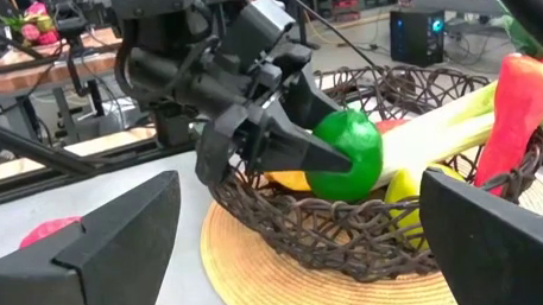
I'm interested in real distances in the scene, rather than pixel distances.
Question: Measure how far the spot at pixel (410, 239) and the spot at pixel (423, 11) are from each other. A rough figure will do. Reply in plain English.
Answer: Estimated: 340 centimeters.

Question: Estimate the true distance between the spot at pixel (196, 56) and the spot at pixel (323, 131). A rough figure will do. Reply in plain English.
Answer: It's about 12 centimeters.

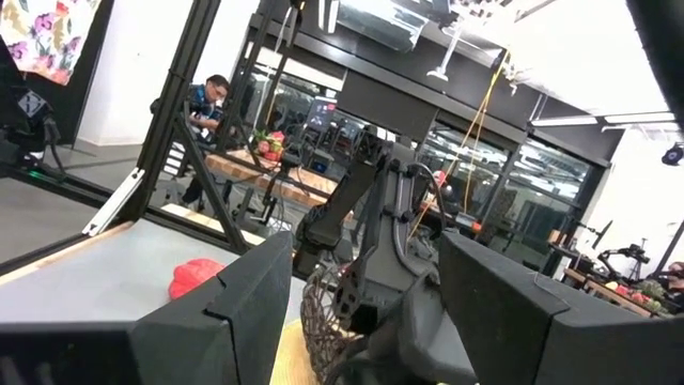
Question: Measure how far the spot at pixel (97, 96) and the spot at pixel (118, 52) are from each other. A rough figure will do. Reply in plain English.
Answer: Estimated: 49 centimeters.

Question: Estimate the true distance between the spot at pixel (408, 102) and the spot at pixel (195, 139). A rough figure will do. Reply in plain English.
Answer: It's about 408 centimeters.

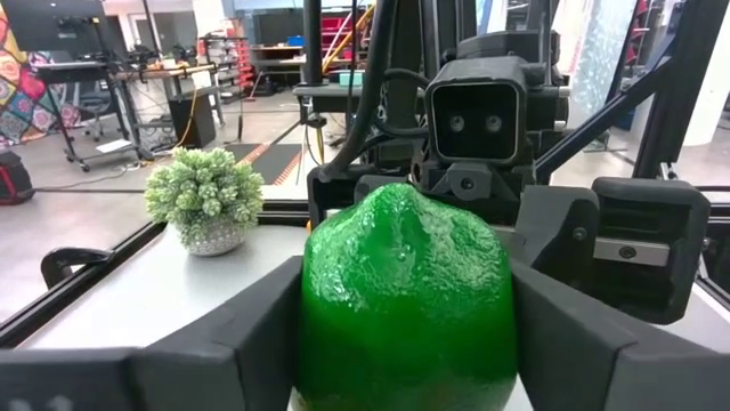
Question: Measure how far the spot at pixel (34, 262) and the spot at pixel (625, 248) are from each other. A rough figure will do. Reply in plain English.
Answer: Estimated: 271 centimeters.

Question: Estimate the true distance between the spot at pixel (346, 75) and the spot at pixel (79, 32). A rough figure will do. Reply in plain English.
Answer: It's about 336 centimeters.

